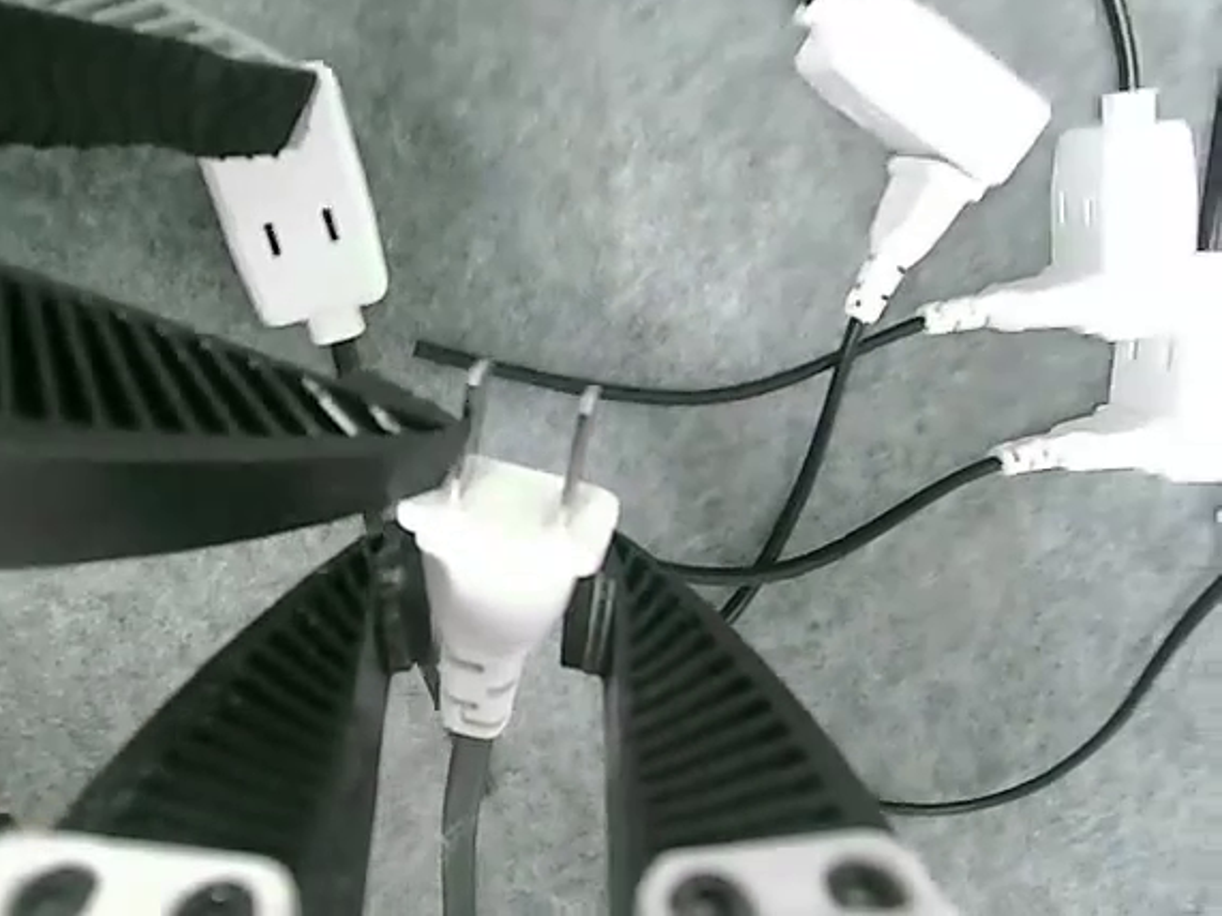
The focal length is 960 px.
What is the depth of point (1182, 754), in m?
0.301
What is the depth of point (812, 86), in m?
0.226
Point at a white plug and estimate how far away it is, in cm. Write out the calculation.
Location: (1128, 275)
Edges: (1072, 129), (1072, 328)
Apparent size = 328 - 129 = 199 px
Physical size ≈ 4.8 cm
Distance from the camera = focal length · physical size / apparent size = 960 · 4.8 / 199 = 23.2 cm
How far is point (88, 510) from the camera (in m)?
0.081
